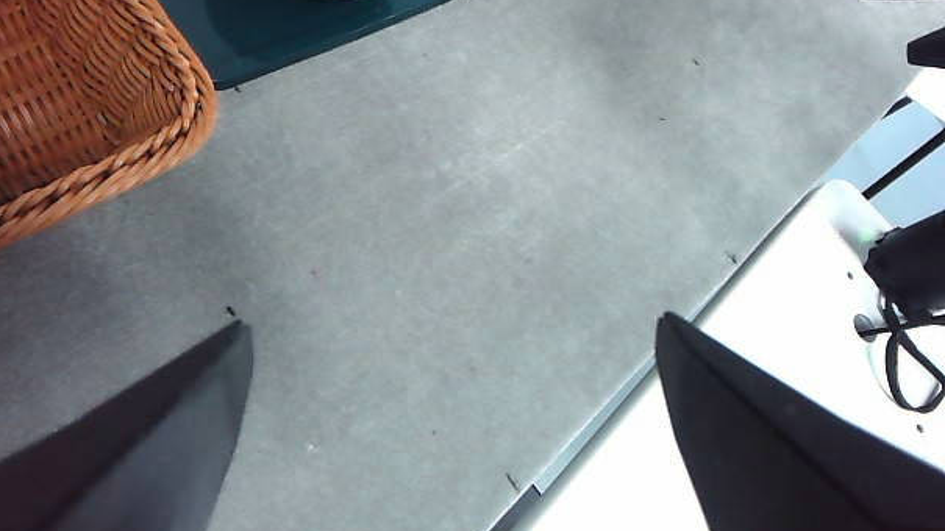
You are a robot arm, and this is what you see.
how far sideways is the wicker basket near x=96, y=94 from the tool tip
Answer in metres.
0.172 m left
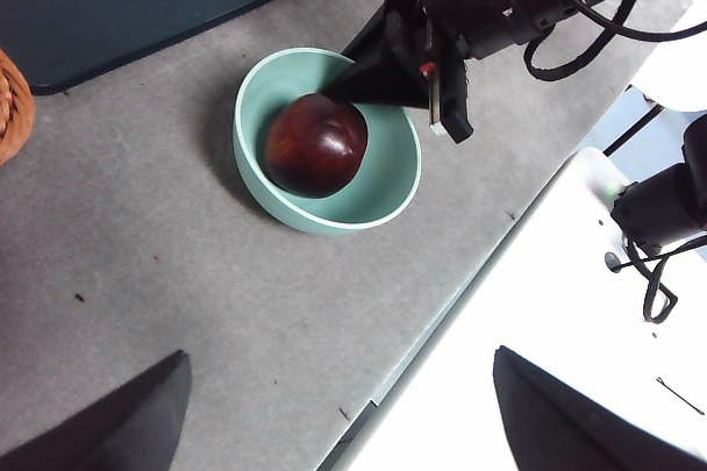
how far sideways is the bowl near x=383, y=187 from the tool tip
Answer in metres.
0.024 m right
